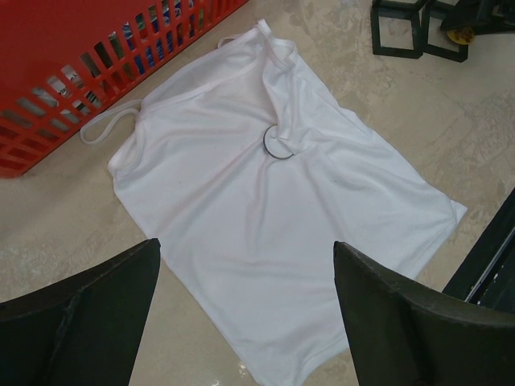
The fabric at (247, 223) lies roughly 21 cm from the fingertips.
